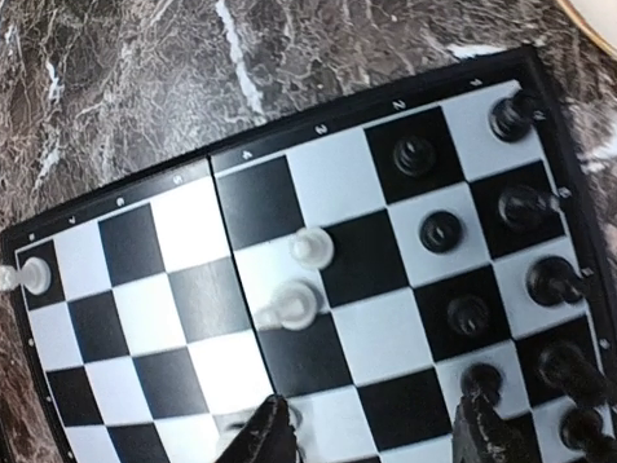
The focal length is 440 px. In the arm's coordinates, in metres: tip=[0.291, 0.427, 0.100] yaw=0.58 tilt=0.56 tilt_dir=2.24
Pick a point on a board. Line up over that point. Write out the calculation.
Board: pixel (384, 333)
Spot straight below the gripper: (385, 348)
Error right in the picture ≈ 0.000 m
Error up in the picture ≈ 0.006 m
Picture right, in the arm's axes = (cos(yaw), sin(yaw)) = (cos(0.58), sin(0.58)) = (0.836, 0.548)
Picture up, in the arm's axes = (-sin(yaw), cos(yaw)) = (-0.548, 0.836)
Move = error right · picture right + error up · picture up = 0.000 · (0.836, 0.548) + 0.006 · (-0.548, 0.836) = (-0.003, 0.005) m
Goal = tip + move = (0.291, 0.427) + (-0.003, 0.005) = (0.288, 0.432) m
Length of the move = √((-0.003)² + 0.005²) = 0.006 m
Lined up to begin with (within 0.02 m)? 0.006 < 0.02, so yes
